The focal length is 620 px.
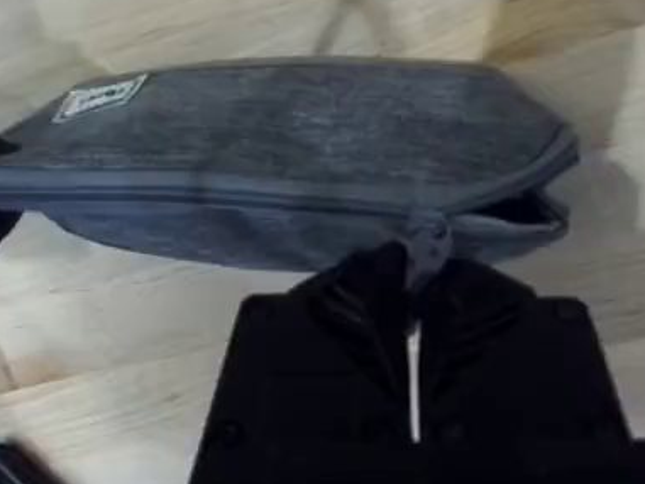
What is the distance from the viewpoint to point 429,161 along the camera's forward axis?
211 millimetres

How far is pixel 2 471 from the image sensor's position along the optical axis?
0.374 m

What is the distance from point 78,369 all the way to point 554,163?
271 mm

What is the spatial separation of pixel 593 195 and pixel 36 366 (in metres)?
0.300

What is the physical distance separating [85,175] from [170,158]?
2.7cm

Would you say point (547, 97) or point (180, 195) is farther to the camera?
point (547, 97)

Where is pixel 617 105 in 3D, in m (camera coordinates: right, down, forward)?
(0.125, -0.058, 0.247)

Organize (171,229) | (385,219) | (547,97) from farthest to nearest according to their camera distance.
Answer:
(547,97)
(171,229)
(385,219)

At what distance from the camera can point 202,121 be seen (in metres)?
0.226

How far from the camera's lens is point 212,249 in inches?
9.67

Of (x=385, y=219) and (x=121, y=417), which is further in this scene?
(x=121, y=417)

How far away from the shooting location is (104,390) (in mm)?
352

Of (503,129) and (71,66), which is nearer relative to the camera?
(503,129)

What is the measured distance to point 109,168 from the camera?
215 millimetres

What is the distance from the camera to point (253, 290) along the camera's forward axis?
1.027 ft

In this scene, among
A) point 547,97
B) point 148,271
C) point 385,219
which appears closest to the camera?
point 385,219

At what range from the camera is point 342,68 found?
240 millimetres

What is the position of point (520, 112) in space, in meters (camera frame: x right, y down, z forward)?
(0.074, -0.048, 0.221)

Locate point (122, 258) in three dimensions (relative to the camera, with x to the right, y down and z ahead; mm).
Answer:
(-98, 8, 327)

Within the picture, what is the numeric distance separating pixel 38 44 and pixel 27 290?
0.125 meters

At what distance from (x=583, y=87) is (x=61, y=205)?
0.675 feet

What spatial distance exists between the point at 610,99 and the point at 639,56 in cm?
2.0

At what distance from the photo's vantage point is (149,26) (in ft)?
0.955
